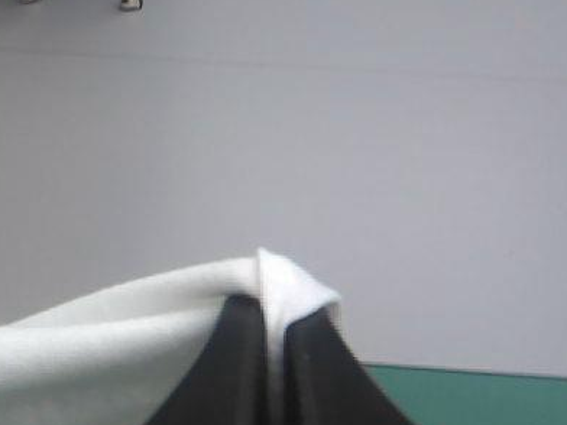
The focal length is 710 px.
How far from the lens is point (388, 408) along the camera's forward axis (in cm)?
8.5

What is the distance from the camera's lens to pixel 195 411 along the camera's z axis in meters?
0.084

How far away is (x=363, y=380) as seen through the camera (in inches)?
3.60

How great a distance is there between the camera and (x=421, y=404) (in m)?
0.569

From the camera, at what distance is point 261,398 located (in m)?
0.097

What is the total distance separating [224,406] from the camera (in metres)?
0.085

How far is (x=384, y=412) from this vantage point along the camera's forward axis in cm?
8.4

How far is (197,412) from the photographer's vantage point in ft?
0.276

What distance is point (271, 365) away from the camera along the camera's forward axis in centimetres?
10.9
